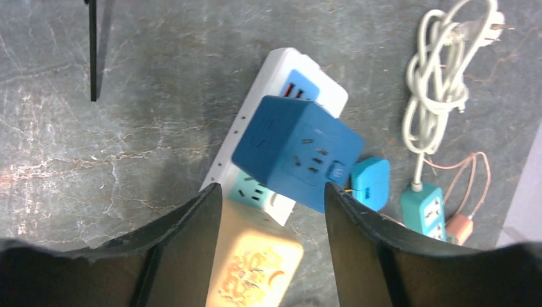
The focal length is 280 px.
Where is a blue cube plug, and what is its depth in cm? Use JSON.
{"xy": [298, 149], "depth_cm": 16.5}
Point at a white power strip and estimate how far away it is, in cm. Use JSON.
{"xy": [285, 60], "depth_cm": 21.3}
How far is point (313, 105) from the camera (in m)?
0.165
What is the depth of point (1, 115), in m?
0.162
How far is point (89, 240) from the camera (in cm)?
20.2
